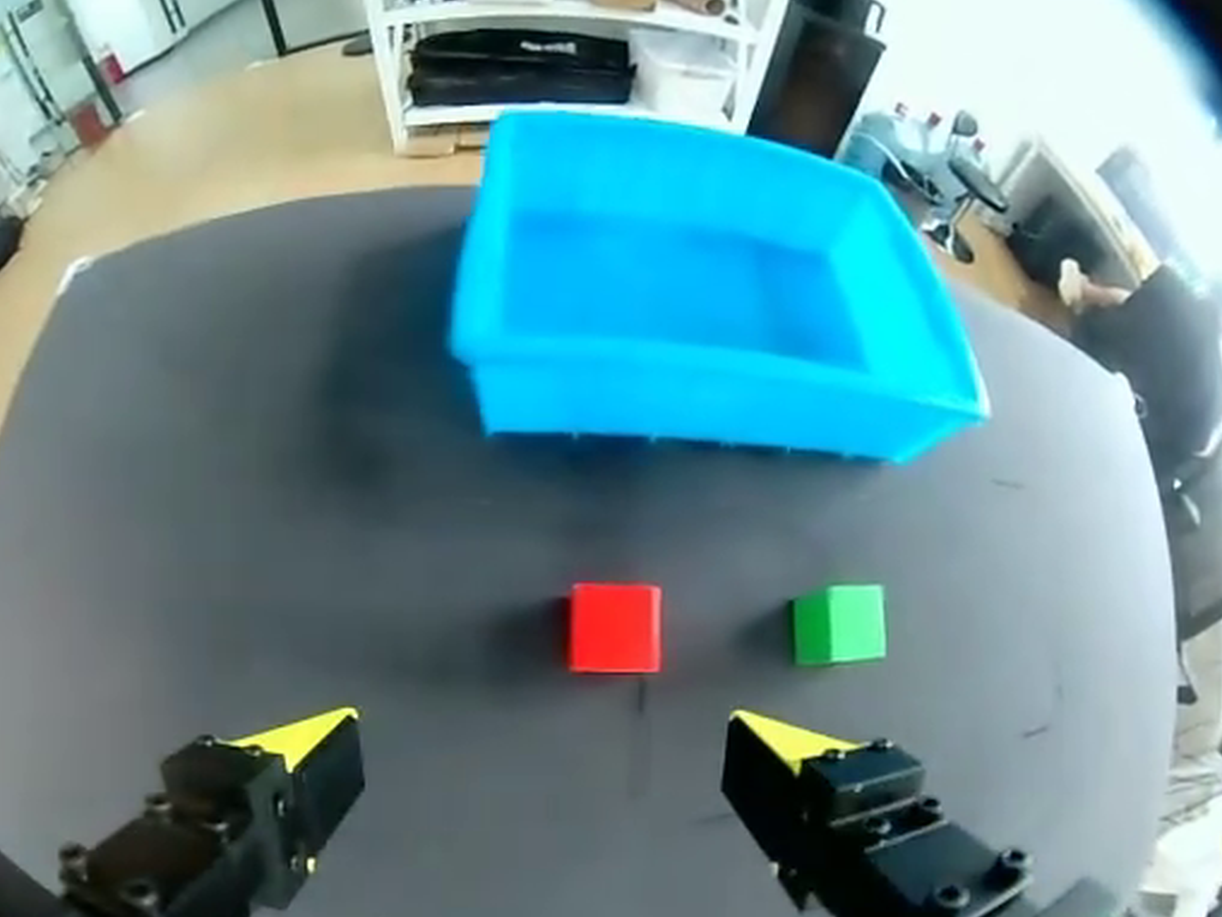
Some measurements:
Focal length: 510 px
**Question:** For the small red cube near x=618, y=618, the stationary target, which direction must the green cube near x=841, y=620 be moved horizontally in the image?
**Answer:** left

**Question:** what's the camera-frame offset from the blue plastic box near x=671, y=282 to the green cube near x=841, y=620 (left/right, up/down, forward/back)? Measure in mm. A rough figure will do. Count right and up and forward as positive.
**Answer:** (46, -167, -71)

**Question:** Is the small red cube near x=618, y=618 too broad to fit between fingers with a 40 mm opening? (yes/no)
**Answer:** no

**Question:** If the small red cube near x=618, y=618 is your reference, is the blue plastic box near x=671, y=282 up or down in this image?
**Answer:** up

